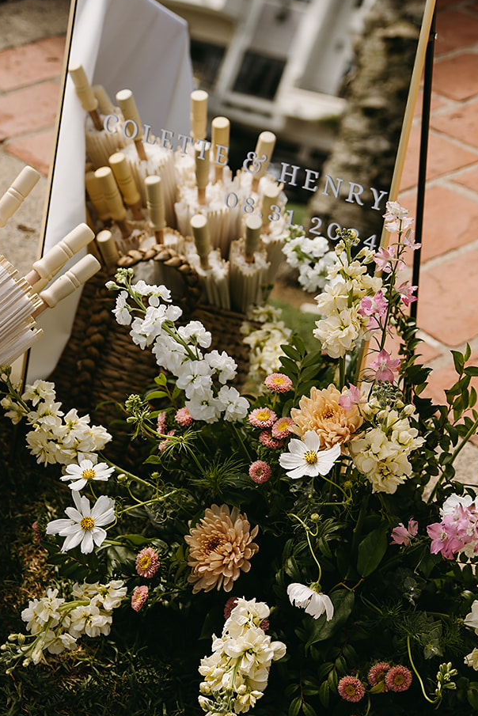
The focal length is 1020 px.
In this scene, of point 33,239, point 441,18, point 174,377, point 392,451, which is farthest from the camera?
point 441,18

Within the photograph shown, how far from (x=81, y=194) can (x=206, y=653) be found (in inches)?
27.9

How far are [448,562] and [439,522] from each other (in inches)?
3.0

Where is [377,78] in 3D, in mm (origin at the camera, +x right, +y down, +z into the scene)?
(219, -440, 1587)

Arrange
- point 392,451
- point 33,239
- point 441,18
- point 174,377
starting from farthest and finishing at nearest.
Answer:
point 441,18, point 33,239, point 174,377, point 392,451

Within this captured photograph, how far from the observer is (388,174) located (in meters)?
1.59

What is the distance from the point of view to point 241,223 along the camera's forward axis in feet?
5.39

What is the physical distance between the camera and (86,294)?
5.32ft

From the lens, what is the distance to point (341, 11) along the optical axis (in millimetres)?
1631

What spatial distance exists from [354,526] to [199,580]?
211mm

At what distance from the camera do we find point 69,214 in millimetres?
1586

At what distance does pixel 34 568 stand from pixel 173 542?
25 centimetres

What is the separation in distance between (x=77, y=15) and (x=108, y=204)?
34 cm

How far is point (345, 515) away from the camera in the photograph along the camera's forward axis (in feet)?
4.24

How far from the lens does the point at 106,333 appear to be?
1591 mm

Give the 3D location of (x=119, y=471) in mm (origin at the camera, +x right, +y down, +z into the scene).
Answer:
(-155, 145, 1339)

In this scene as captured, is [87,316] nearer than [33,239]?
Yes

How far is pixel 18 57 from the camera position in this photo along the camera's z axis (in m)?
2.88

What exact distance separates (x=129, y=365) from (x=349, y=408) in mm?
480

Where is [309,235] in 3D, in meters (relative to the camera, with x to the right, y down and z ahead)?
(0.12, -0.20, 1.67)

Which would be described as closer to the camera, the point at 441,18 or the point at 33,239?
the point at 33,239

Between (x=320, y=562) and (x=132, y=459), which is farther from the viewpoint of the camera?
(x=132, y=459)

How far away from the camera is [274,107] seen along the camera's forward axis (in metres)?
1.69
